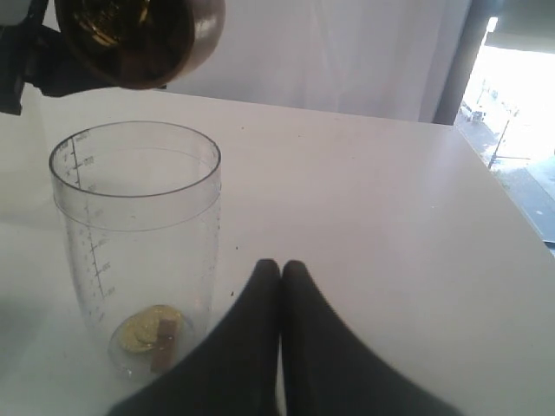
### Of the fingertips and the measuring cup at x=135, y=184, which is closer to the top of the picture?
The measuring cup at x=135, y=184 is closer to the top edge than the fingertips.

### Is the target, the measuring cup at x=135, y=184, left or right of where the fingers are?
Should be left.

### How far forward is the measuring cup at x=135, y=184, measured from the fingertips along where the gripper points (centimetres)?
Approx. 15.0 cm.

